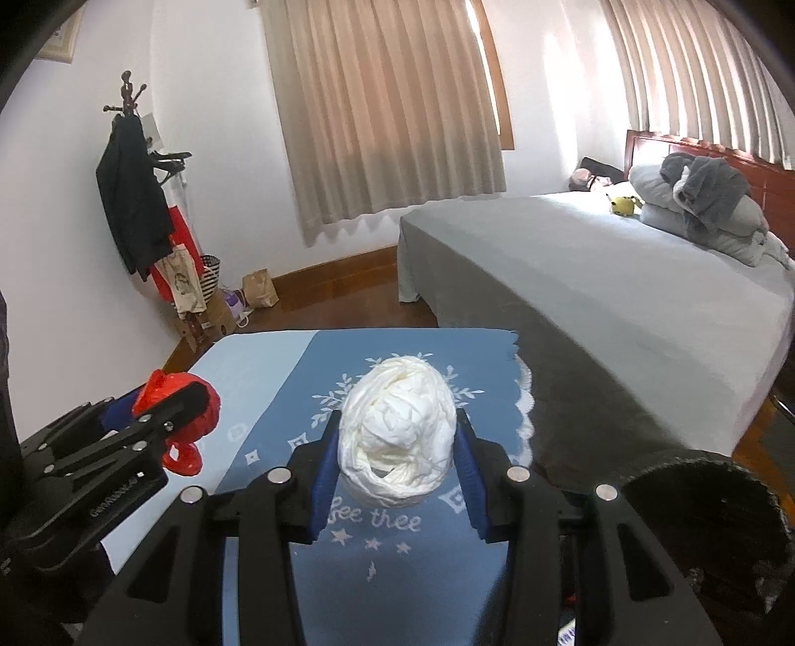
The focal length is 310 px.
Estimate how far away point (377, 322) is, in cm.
162.7
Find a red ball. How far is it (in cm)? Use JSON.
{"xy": [205, 421], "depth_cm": 14.9}
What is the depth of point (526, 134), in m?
1.971
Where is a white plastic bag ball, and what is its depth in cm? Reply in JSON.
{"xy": [398, 437], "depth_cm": 9.7}
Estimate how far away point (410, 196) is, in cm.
199.1
